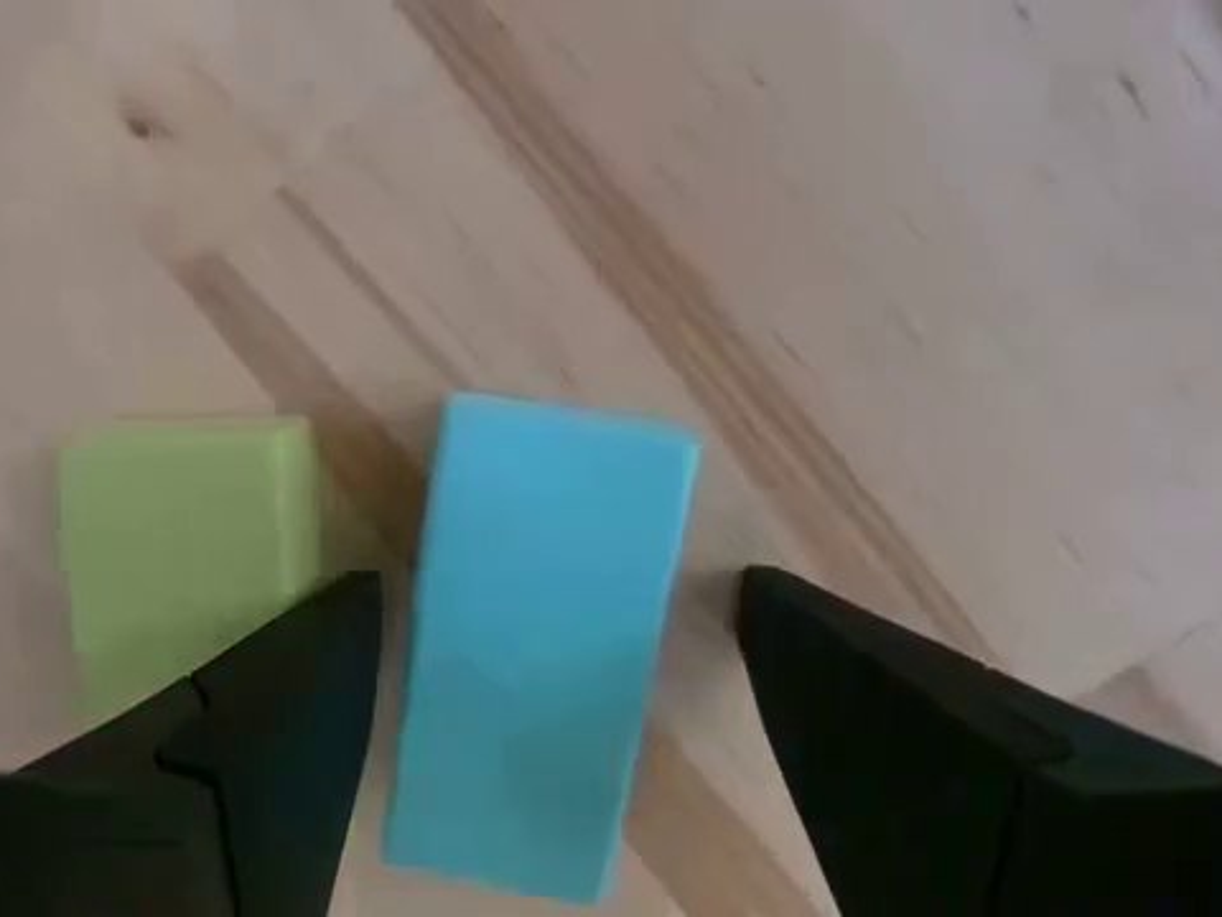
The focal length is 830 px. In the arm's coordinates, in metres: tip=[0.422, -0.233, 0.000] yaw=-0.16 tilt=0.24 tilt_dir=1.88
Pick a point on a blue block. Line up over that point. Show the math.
Blue block: at (535, 645)
Going straight down, the gripper lands at: (575, 601)
Gap right in the picture: about -0.005 m
Gap up in the picture: about -0.002 m
Picture right, in the arm's axes = (cos(yaw), sin(yaw)) = (cos(-0.16), sin(-0.16)) = (0.987, -0.159)
Picture up, in the arm's axes = (-sin(yaw), cos(yaw)) = (0.159, 0.987)
Move = gap right * picture right + gap up * picture up = -0.005 * (0.987, -0.159) + (-0.002) * (0.159, 0.987) = (-0.005, -0.001) m
Goal = tip + move = (0.422, -0.233) + (-0.005, -0.001) = (0.417, -0.234) m
Length of the move = sqrt((-0.005)^2 + (-0.001)^2) = 0.005 m
Already lined up (within 0.02 m)? 0.005 < 0.02, so yes
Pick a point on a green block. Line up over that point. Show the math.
Green block: at (187, 546)
Going straight down, the gripper lands at: (575, 601)
Gap right in the picture: about -0.046 m
Gap up in the picture: about 0.010 m
Picture right, in the arm's axes = (cos(yaw), sin(yaw)) = (cos(-0.16), sin(-0.16)) = (0.987, -0.159)
Picture up, in the arm's axes = (-sin(yaw), cos(yaw)) = (0.159, 0.987)
Move = gap right * picture right + gap up * picture up = -0.046 * (0.987, -0.159) + 0.010 * (0.159, 0.987) = (-0.044, 0.017) m
Goal = tip + move = (0.422, -0.233) + (-0.044, 0.017) = (0.378, -0.216) m
Length of the move = sqrt((-0.044)^2 + 0.017^2) = 0.047 m
Already lined up (within 0.02 m)? 0.047 >= 0.02, so no
